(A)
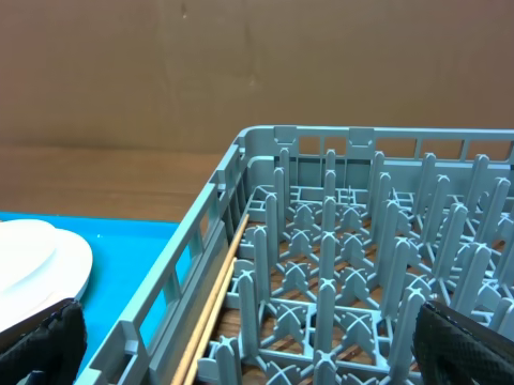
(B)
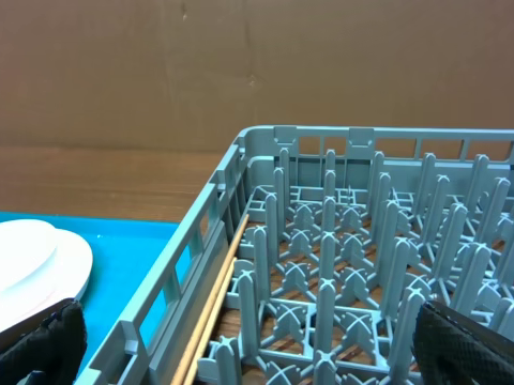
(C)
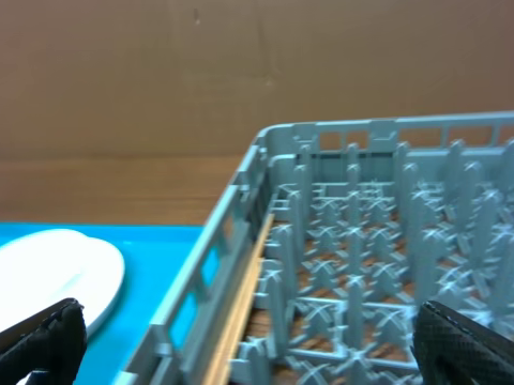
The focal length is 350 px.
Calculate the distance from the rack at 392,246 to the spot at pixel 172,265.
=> 239 millimeters
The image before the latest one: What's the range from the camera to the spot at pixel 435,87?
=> 523 millimeters
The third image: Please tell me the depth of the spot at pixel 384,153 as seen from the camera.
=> 436 millimeters
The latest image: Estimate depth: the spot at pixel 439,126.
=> 405 millimeters
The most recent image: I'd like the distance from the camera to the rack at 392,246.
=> 363 millimeters
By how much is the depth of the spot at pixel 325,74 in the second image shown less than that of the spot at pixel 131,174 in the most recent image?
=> 94 millimeters
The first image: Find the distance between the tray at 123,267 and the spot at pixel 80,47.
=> 442 millimeters
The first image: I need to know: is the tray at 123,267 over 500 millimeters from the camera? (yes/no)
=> No
